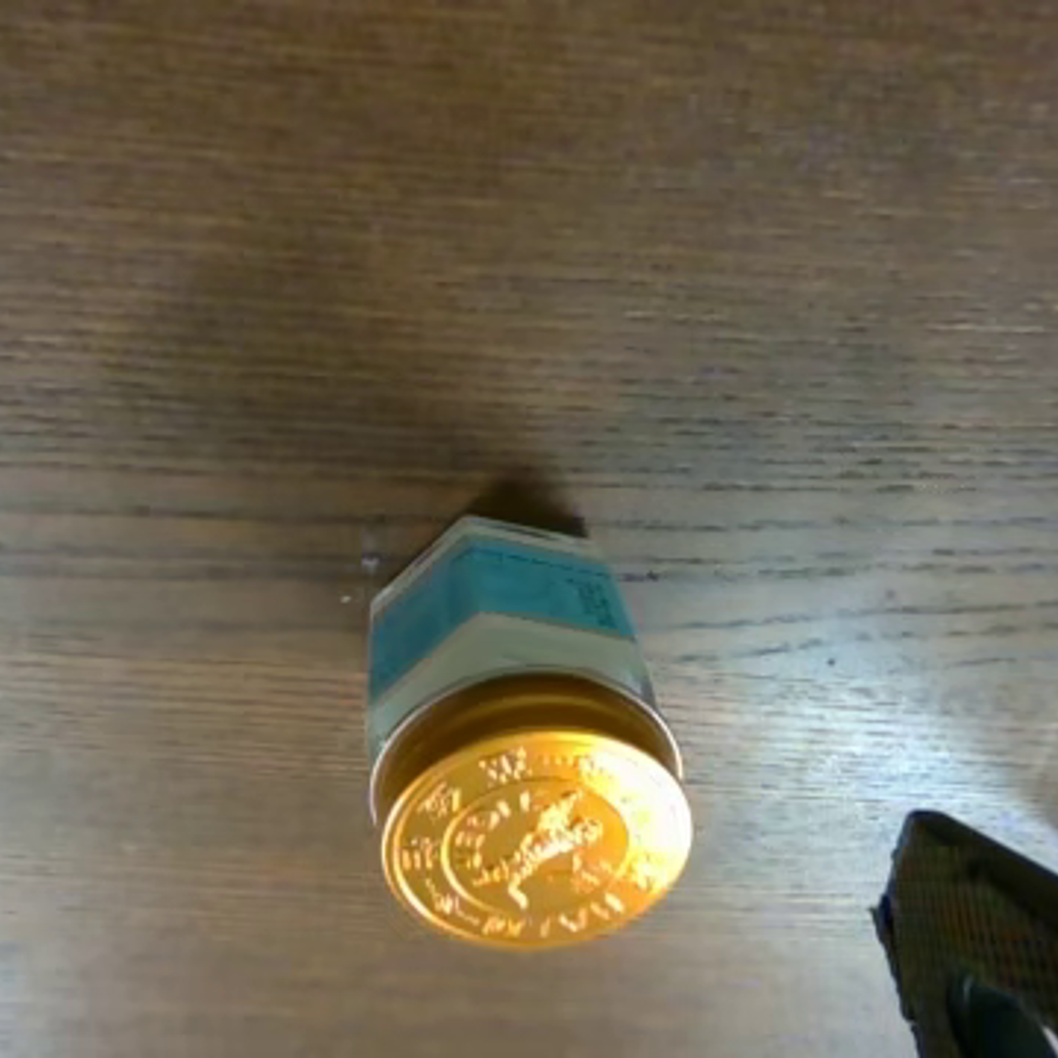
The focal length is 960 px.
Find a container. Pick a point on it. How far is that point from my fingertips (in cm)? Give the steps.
Where the fingertips would meet: pixel (426, 868), depth ≈ 9.5 cm
Container: pixel (527, 797), depth ≈ 11.2 cm
Forward = object depth - fingertip depth = 11.2 - 9.5 = 1.7 cm
Right of the fingertips ≈ 1.2 cm
Down from the fingertips ≈ -0.2 cm
Total distance = sqrt(forward^2 + right^2 + down^2) = sqrt(1.7^2 + 1.2^2 + (-0.2)^2) = 2.1 cm
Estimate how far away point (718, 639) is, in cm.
16.6
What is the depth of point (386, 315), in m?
0.14
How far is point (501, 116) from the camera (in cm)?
12.6
